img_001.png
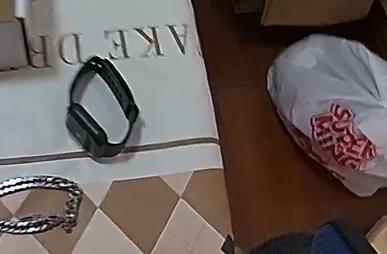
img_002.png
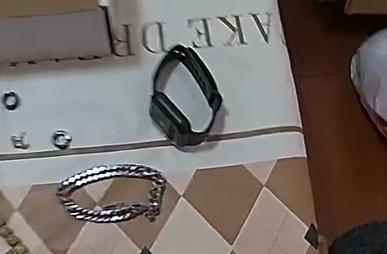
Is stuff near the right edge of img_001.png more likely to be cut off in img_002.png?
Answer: Yes
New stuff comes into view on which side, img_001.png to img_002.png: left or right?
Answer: Left
